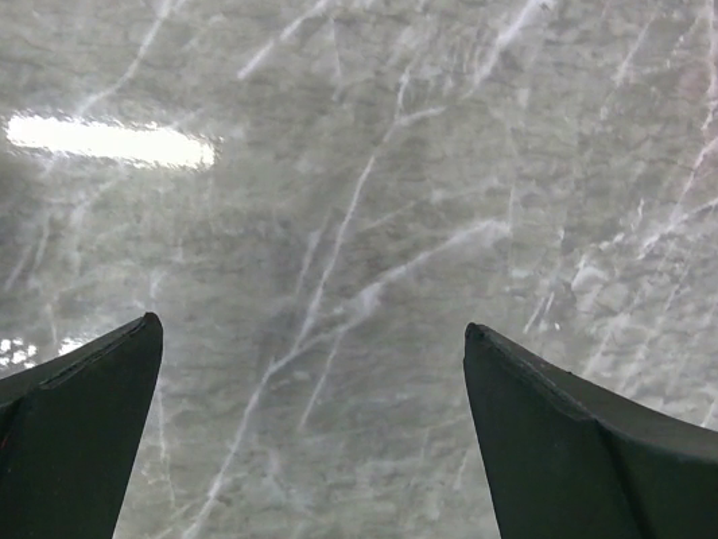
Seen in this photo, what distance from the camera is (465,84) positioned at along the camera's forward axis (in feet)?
0.95

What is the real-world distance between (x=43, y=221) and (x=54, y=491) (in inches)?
7.31

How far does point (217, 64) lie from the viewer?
252 millimetres

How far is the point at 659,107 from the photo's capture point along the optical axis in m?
0.32

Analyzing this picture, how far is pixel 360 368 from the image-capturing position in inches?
11.48

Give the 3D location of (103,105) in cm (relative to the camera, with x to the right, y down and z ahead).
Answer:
(-12.0, -7.7, 24.0)

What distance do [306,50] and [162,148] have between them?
0.09m

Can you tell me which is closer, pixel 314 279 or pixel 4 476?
pixel 4 476

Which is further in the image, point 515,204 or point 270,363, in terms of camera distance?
point 515,204

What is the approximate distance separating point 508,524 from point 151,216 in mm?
208

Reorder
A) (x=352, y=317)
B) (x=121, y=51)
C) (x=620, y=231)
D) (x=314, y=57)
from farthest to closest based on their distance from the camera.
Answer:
(x=620, y=231) > (x=352, y=317) > (x=314, y=57) > (x=121, y=51)

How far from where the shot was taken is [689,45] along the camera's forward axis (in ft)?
1.06

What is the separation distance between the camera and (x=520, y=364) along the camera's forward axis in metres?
0.11

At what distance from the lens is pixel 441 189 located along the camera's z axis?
292 millimetres

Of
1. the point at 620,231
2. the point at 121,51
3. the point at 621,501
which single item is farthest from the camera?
the point at 620,231

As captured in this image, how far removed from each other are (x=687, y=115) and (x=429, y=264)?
0.19 metres

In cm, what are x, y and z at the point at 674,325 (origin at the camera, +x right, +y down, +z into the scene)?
(20.3, 3.6, 34.8)

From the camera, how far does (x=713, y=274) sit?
0.35 metres

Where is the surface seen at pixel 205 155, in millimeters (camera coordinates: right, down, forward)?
(-76, -56, 256)

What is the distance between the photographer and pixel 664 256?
339mm

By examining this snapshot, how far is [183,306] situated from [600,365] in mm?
253

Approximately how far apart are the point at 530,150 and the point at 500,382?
0.22 m

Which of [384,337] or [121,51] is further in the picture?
[384,337]
